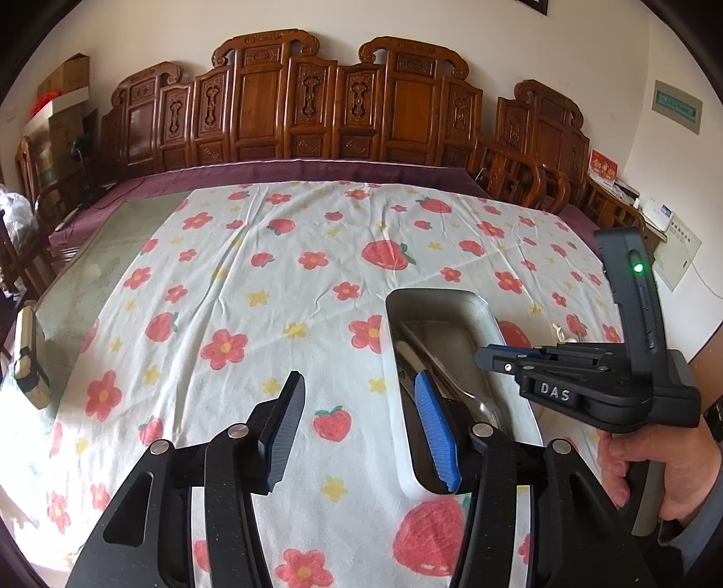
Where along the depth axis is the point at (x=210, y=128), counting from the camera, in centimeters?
97.8 cm
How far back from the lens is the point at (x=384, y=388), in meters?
0.273 m
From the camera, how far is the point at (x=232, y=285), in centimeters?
35.4 cm
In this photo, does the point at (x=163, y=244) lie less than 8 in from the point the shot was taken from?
nope
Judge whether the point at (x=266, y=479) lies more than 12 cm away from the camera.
nope
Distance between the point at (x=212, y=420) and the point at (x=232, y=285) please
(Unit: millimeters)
193 mm
